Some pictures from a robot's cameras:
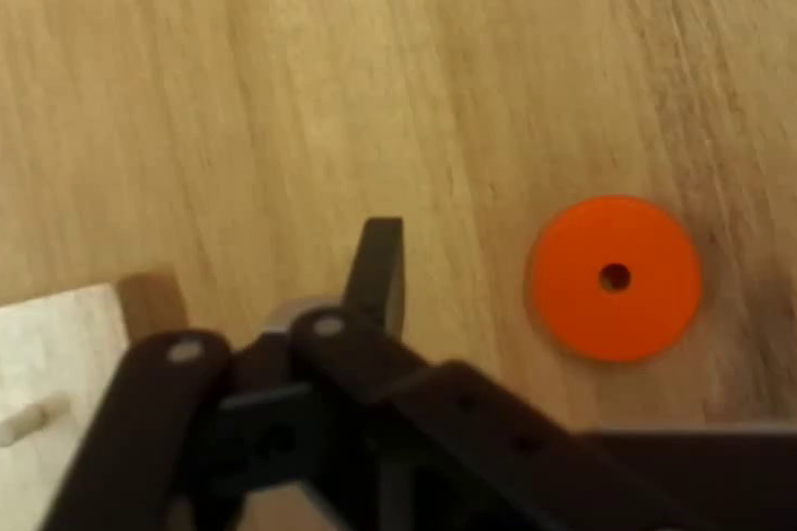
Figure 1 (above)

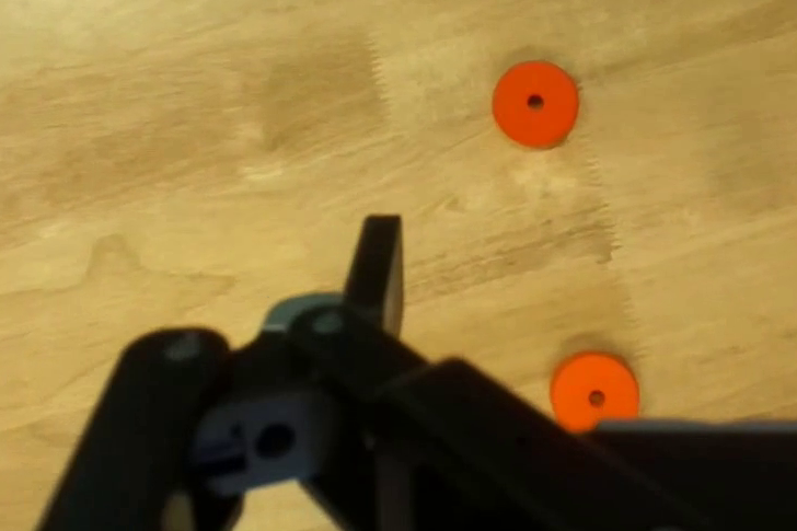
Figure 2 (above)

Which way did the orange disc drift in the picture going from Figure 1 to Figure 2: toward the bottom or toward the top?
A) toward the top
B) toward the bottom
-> A) toward the top
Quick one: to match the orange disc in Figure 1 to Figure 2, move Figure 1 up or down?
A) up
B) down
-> A) up
